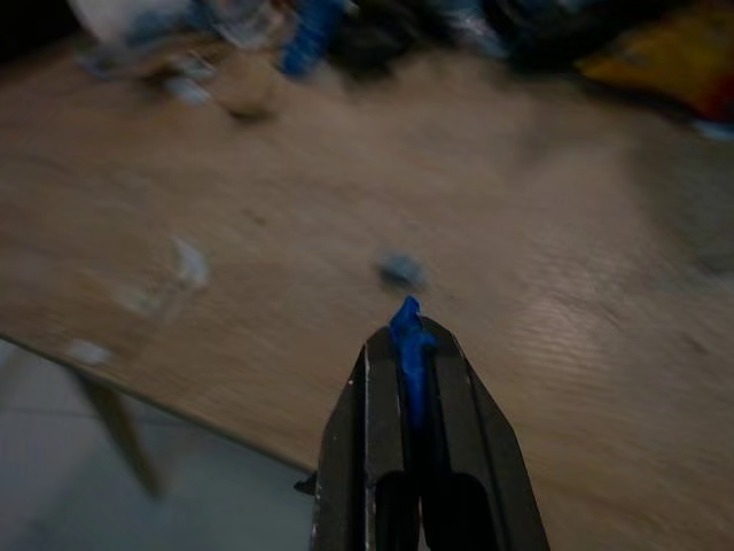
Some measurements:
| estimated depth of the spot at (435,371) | 8.1 cm |
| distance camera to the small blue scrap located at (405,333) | 9.3 cm |
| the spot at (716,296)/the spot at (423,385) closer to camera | the spot at (423,385) |
